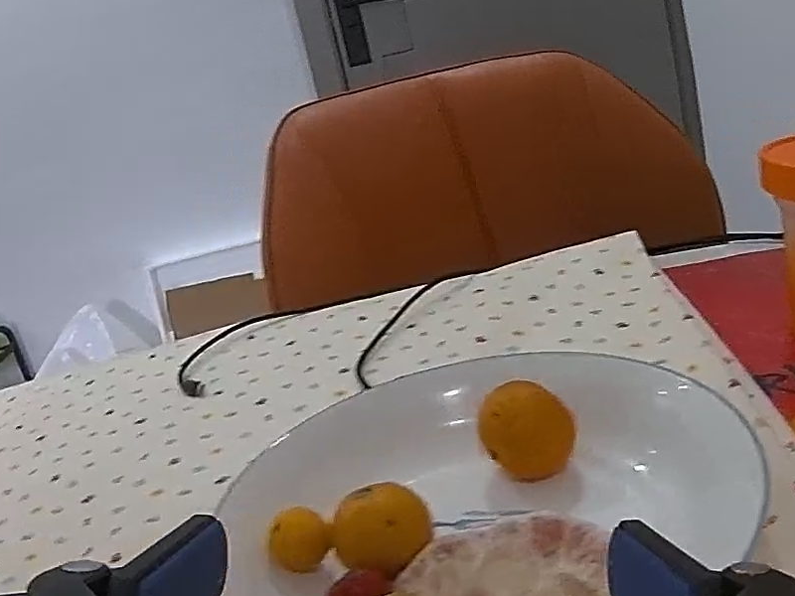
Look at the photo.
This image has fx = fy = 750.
Between the claim that the small orange at pixel (x=528, y=428) is further left than the small yellow fruit at pixel (x=301, y=539) and the claim that the small yellow fruit at pixel (x=301, y=539) is further left than the small orange at pixel (x=528, y=428), which is correct, the second claim or the first claim?
=> The second claim.
Which side of the small orange at pixel (x=528, y=428) is the small yellow fruit at pixel (x=301, y=539) on, left or right?
=> Left.
With y measured upward from the image's bottom edge, which of the small orange at pixel (x=528, y=428) or the red fruit at pixel (x=356, y=589) comes first when sorting by y ascending?
=> The red fruit.
